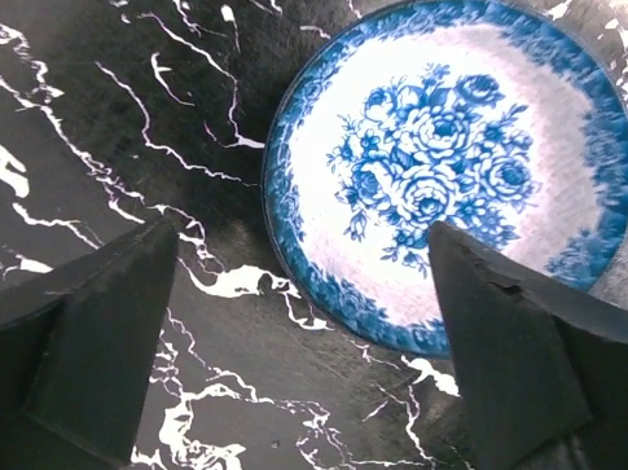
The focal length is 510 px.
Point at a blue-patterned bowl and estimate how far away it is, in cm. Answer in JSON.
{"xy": [455, 110], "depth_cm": 19.3}
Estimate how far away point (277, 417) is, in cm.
24.7
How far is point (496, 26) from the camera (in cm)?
16.2
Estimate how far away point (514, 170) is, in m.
0.192
